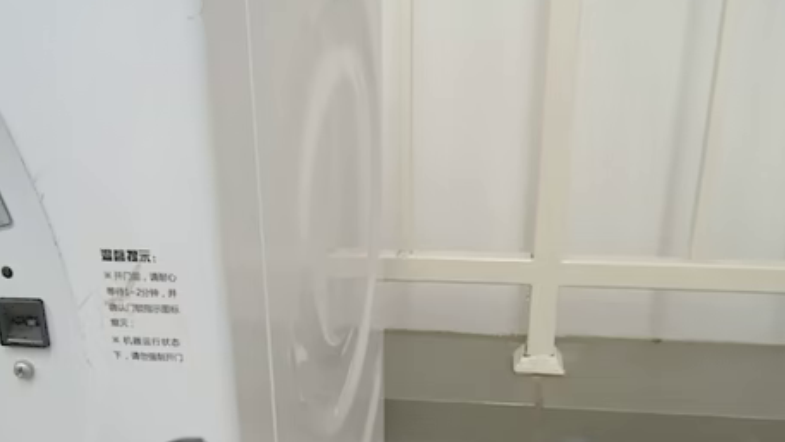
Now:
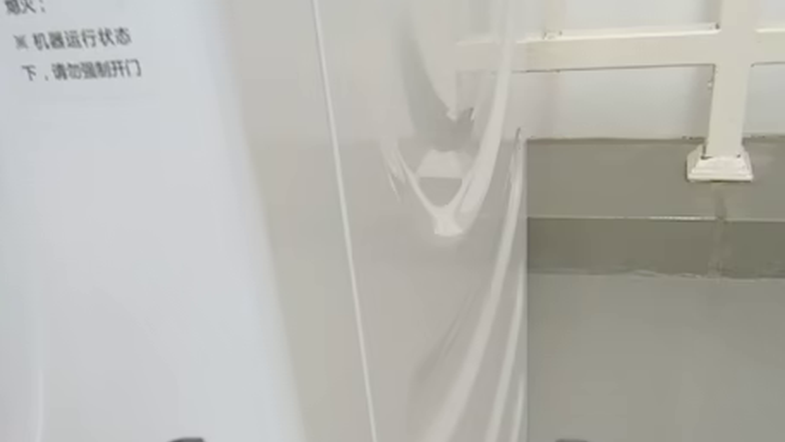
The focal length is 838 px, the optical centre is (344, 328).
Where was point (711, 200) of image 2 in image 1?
[532, 389]
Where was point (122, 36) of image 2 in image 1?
[175, 342]
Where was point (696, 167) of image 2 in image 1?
[519, 362]
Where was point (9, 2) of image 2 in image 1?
[113, 321]
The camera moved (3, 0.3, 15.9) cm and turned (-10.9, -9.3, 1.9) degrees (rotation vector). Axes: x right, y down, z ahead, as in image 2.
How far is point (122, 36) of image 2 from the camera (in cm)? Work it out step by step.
Match in image 1: (175, 342)
Lens distortion: small
Corrected for the turn = (175, 342) rotated by (10.9, 9.3, -1.9) degrees = (310, 185)
Disparity in x = 310 − 122 = 188 px
Pixels from centre = 310 − 344 = -34 px
Depth = (focal length × move right − pixels from centre × move ahead) ÷ disparity = (838 × 3 − (-34) × 15.9) ÷ 188 = (2514 − (-540.6)) ÷ 188 = 3054.6 ÷ 188 = 16.2 cm
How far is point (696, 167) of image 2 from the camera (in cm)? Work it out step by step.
Match in image 1: (519, 362)
Lens distortion: small
Corrected for the turn = (519, 362) rotated by (10.9, 9.3, -1.9) degrees = (669, 190)
Disparity in x = 669 − 696 = -27 px
Pixels from centre = 669 − 344 = 325 px
Depth = (focal length × move right − pixels from centre × move ahead) ÷ disparity = (838 × 3 − 325 × 15.9) ÷ (-27) = (2514 − 5167.5) ÷ (-27) = -2653.5 ÷ (-27) = 98.3 cm
